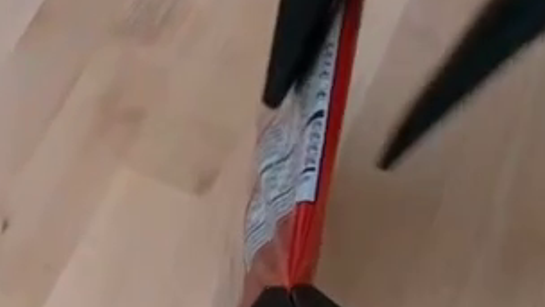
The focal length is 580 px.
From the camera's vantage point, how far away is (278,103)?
0.166m

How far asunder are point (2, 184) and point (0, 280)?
50 mm

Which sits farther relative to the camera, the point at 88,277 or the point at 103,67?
the point at 103,67

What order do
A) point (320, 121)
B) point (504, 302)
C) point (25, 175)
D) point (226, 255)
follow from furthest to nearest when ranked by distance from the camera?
point (25, 175), point (226, 255), point (504, 302), point (320, 121)

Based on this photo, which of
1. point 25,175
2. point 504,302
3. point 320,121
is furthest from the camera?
point 25,175

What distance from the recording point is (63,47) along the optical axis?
0.315 meters

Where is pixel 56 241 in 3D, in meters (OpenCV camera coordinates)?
(-0.102, 0.041, 0.267)

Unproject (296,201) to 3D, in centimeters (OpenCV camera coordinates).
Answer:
(0.5, 1.0, 12.2)

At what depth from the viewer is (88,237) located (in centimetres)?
26.5

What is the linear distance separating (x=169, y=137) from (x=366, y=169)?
0.095 meters

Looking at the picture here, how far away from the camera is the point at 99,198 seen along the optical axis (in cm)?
27.3

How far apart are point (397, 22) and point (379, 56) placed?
0.021 meters

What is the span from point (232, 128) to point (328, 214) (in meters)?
0.063

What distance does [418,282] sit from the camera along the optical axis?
0.235m

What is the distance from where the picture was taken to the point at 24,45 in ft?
1.050

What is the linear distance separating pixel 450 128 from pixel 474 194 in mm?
32

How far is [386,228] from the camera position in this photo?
0.246m

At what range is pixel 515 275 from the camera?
0.230 metres

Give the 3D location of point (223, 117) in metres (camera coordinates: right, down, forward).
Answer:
(-0.024, -0.017, 0.282)

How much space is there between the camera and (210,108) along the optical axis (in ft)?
0.934

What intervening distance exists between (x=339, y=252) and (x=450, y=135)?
0.234ft

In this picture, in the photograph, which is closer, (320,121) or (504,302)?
(320,121)

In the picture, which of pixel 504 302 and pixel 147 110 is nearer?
pixel 504 302
